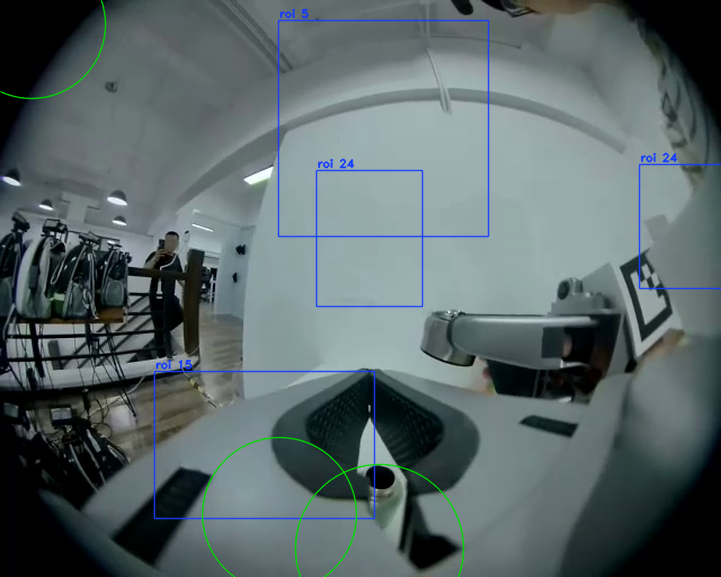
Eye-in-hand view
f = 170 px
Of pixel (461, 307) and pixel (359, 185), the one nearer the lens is pixel (461, 307).
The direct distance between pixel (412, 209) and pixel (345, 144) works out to 52 cm.
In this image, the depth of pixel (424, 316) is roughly 57 cm.
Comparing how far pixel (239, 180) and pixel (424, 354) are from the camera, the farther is pixel (239, 180).
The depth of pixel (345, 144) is 71 cm.
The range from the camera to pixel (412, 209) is 59 cm.
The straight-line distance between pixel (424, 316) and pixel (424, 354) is 14 cm.
